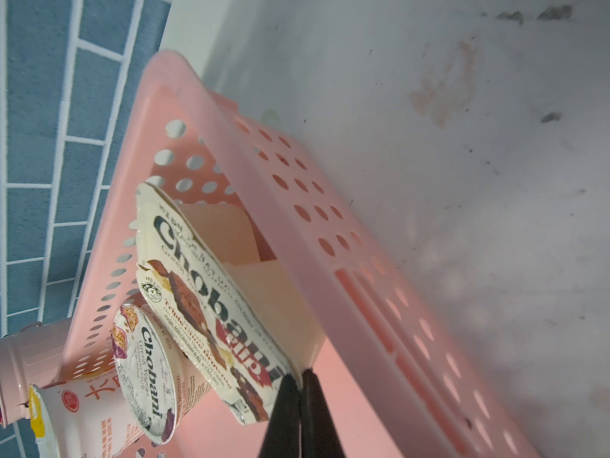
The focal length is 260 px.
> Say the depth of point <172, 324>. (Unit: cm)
Approximately 13.3cm
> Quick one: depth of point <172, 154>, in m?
Approximately 0.117m
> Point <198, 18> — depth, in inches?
Approximately 8.1in
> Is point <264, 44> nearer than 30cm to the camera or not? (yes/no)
Yes
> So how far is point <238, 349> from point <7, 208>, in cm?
Approximately 36.2cm
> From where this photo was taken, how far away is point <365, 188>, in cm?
Approximately 13.8cm
